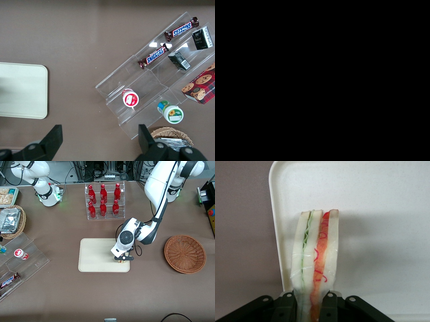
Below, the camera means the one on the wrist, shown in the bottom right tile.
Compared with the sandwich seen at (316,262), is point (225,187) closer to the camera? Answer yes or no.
No
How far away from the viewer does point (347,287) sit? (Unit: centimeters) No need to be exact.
21 cm
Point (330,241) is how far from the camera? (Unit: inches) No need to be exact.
5 in
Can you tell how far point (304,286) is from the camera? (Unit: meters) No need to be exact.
0.12 m
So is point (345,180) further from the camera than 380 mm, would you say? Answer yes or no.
No
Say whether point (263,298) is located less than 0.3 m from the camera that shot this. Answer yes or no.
Yes
